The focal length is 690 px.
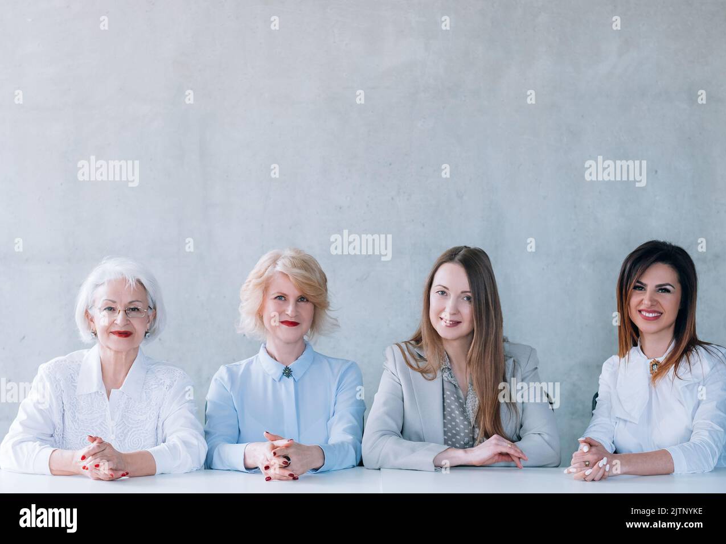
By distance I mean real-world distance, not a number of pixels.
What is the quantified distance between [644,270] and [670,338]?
303 millimetres

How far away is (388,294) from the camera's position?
368 cm

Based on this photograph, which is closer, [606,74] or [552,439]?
[552,439]

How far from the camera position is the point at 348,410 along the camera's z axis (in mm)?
2740

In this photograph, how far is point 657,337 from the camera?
9.44ft

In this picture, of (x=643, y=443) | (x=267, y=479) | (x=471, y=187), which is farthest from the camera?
(x=471, y=187)

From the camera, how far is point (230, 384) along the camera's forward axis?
9.05ft

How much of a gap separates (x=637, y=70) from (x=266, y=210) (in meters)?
2.11

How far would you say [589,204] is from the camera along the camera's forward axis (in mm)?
3660

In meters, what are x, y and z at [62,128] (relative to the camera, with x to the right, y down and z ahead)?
(-1.61, -0.77, 3.68)

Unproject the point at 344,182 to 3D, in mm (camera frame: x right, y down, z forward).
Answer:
(-100, -476, 3662)

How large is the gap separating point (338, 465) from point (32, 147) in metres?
2.49

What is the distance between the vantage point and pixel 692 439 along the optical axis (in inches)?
99.3

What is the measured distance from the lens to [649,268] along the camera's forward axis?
2.90 metres

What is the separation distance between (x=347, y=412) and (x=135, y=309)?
0.91 meters

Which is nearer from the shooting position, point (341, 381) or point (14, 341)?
point (341, 381)

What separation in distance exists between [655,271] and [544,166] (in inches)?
38.8

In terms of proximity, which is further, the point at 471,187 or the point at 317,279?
the point at 471,187

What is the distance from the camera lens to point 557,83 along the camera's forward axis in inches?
144

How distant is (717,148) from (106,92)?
3.27 m

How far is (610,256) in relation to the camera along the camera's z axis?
3.67 metres

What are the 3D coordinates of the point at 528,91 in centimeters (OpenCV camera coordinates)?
(88, -96, 367)

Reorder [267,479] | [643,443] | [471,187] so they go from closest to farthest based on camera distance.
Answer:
[267,479] → [643,443] → [471,187]
